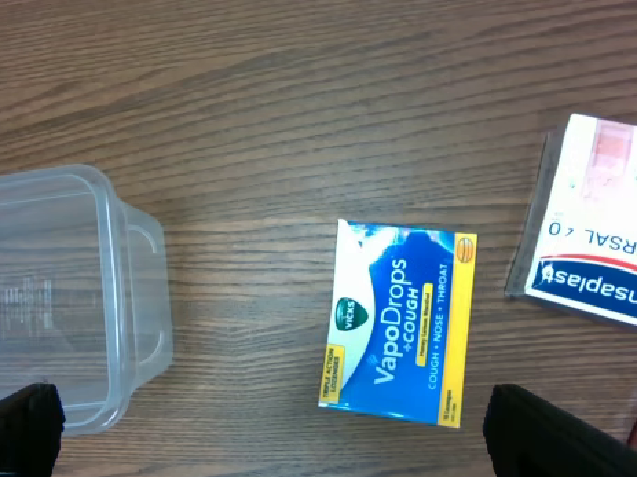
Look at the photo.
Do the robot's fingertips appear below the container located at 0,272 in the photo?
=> yes
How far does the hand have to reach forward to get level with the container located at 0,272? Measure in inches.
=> 8.8 in
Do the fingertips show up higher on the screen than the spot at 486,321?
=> no
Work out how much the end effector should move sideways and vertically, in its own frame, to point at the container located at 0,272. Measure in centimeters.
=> 20.3 cm to the left; 8.7 cm down
